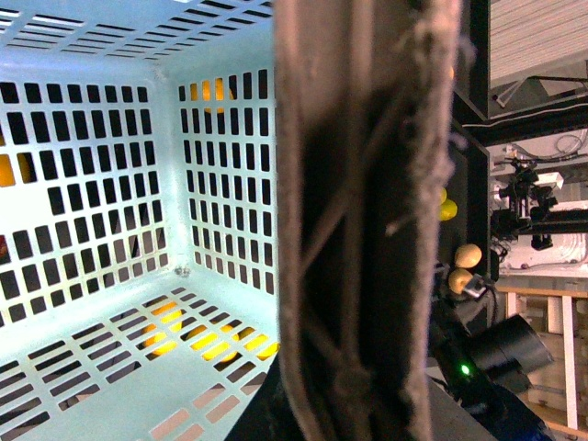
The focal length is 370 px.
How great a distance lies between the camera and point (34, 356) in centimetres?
27.4

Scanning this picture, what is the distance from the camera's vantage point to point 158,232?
1.144 ft

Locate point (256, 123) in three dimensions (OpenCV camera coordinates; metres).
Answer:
(-0.027, -0.075, 0.270)

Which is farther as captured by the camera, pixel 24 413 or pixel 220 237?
pixel 220 237

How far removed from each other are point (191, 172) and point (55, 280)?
0.143 meters

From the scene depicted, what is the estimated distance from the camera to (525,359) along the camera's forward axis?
1.165 ft

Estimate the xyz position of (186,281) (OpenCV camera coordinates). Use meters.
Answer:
(-0.106, 0.056, 0.363)

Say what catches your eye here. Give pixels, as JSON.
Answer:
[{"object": "blurred dark bar", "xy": [368, 221]}]

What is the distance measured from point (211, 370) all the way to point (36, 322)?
14.4 cm

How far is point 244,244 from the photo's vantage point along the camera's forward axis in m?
0.316

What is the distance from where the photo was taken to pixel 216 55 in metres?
0.270

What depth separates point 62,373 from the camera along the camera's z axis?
0.264 metres

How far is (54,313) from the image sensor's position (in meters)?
0.288

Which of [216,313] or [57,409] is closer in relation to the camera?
[57,409]

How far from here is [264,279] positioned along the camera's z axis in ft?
1.018

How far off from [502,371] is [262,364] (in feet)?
0.816

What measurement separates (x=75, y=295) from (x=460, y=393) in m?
0.361
